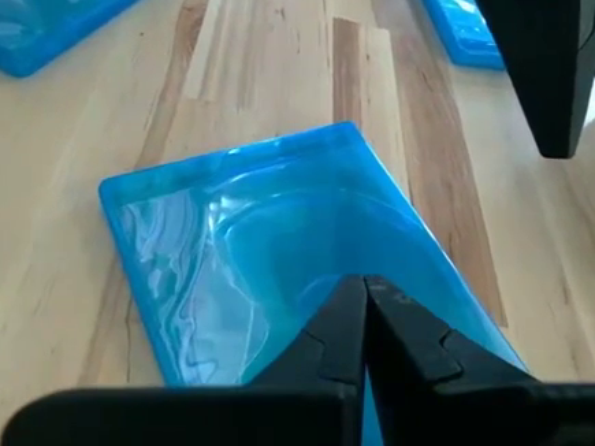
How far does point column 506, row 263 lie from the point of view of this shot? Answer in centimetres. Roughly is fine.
23 centimetres

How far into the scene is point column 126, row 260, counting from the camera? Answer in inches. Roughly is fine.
7 inches

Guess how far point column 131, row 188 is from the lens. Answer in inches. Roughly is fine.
8 inches

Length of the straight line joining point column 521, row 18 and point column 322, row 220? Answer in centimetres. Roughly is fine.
12 centimetres

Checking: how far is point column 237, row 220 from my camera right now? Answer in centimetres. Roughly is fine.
20 centimetres

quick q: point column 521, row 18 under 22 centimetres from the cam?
yes

